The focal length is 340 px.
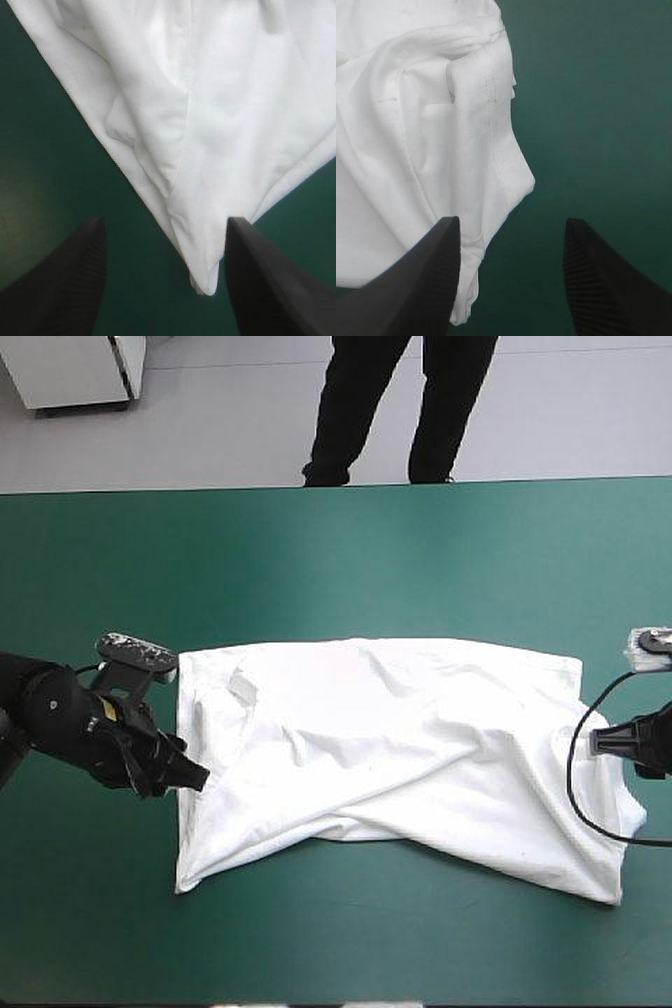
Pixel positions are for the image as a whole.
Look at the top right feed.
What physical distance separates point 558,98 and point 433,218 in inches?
4.76

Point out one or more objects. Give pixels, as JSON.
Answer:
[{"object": "stitched hem", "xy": [491, 91]}]

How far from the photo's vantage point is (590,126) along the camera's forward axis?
0.825 feet

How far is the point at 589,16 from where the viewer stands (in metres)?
0.242

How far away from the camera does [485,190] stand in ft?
0.760

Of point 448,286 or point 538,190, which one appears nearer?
point 448,286

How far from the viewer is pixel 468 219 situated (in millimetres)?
221

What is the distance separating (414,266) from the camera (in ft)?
0.286

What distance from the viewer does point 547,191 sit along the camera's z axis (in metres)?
0.257

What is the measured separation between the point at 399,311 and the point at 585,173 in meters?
0.206

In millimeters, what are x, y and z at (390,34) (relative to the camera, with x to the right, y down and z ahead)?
(-77, -91, 234)

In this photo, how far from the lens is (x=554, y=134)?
251 millimetres

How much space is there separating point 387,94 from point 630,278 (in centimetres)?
18.9

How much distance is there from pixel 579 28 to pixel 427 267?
21.2 cm

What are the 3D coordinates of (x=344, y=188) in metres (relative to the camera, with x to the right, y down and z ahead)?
(-0.109, 0.014, 0.240)

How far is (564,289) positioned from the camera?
0.268 meters
